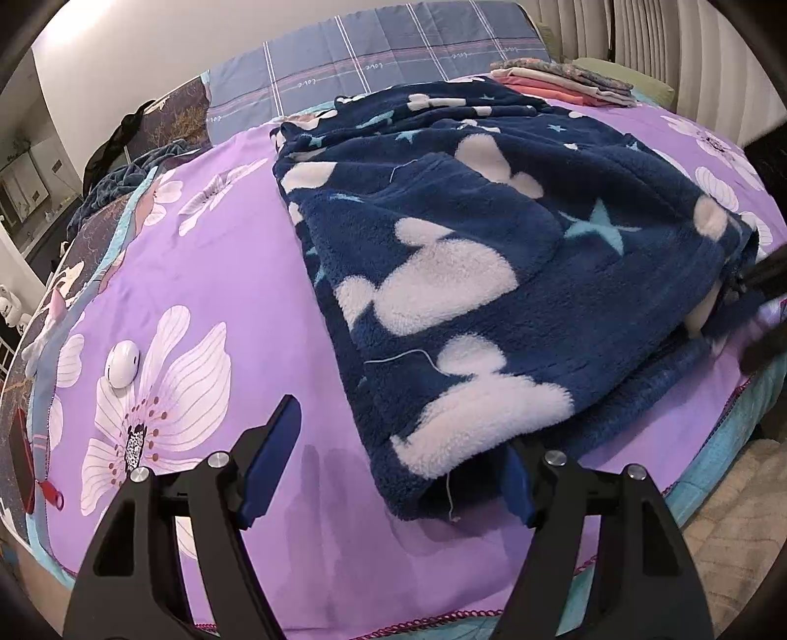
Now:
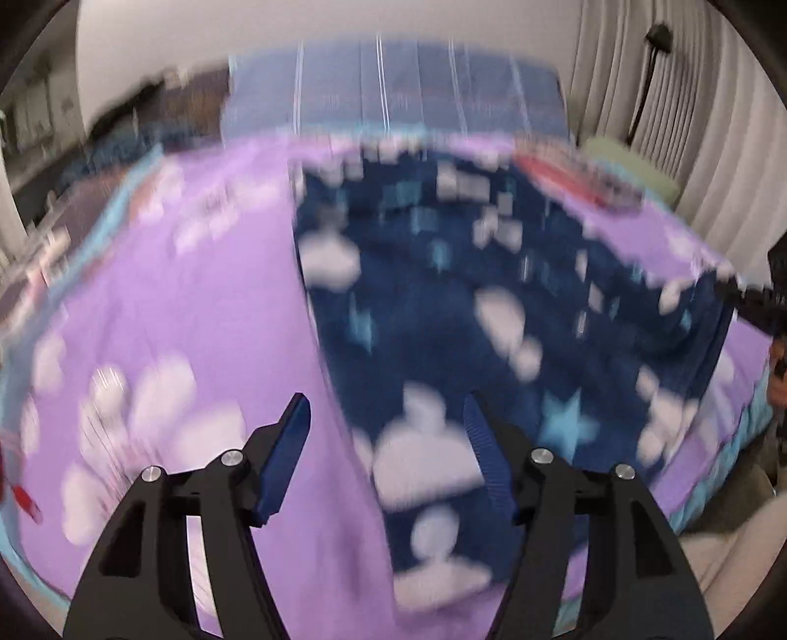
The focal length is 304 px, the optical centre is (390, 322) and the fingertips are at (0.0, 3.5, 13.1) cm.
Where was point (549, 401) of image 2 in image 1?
[568, 218]
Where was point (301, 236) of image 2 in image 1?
[282, 170]
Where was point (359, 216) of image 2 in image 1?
[336, 143]
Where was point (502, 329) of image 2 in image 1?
[492, 176]
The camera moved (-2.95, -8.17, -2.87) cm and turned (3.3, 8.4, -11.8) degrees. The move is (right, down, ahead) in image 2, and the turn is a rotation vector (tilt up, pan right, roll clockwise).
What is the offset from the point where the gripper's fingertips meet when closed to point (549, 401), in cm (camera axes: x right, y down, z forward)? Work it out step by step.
In image 1: (568, 218)
Lens distortion: too large to triangulate
Depth ≈ 19.8 cm
Right of the camera ≈ 11.8 cm
Down from the camera ≈ 5.9 cm
Offset = (right, down, depth) − fingertips = (11.8, 5.9, 19.8) − (0.0, 3.5, 13.1) = (11.8, 2.4, 6.7) cm
Between the fingers? no
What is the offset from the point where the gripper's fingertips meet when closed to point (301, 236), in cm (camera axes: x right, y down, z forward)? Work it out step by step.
In image 1: (282, 170)
Lens distortion: too large to triangulate
Depth ≈ 30.7 cm
Right of the camera ≈ -9.5 cm
Down from the camera ≈ -9.2 cm
Offset = (right, down, depth) − fingertips = (-9.5, -9.2, 30.7) − (0.0, 3.5, 13.1) = (-9.5, -12.7, 17.6) cm
Between the fingers? no
